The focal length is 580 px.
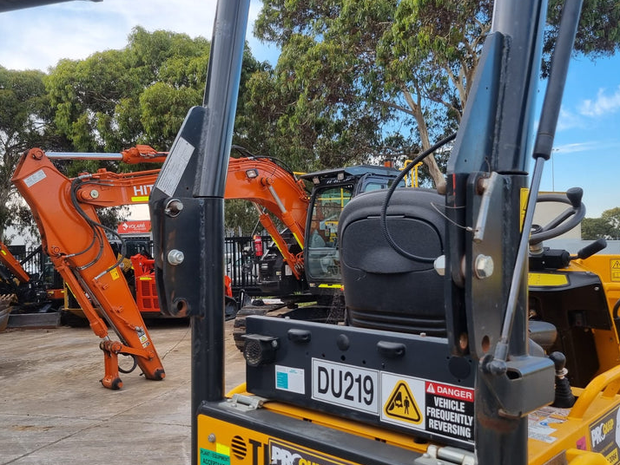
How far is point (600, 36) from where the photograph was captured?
1409 centimetres

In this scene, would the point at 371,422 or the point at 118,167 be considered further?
the point at 118,167

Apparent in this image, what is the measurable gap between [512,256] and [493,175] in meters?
0.17

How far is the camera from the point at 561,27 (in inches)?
48.6

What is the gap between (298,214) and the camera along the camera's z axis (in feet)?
30.9

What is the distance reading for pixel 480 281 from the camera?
1.09 m

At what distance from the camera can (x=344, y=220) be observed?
2.01 metres

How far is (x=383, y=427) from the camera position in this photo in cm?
165

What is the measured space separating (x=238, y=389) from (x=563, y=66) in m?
1.59

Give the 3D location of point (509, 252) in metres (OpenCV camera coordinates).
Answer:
(0.39, 0.04, 1.14)

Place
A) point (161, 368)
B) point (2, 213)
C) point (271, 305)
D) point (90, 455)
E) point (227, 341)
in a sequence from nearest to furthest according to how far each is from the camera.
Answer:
point (90, 455)
point (161, 368)
point (271, 305)
point (227, 341)
point (2, 213)

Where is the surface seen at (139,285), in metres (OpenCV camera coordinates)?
(-3.69, 1.16, 12.65)

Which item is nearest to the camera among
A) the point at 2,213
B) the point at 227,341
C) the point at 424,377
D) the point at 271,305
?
the point at 424,377

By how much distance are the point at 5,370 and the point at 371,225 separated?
28.8 ft

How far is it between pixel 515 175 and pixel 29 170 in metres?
7.01

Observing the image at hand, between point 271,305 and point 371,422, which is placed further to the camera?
point 271,305

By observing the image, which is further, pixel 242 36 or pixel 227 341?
pixel 227 341

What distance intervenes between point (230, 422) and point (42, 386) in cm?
687

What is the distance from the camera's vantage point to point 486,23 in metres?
13.0

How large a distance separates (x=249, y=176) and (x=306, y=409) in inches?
274

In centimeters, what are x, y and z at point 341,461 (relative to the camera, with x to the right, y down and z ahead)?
(9, 63, 159)

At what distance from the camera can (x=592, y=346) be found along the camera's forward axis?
2533 millimetres

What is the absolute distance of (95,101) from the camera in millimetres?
20245
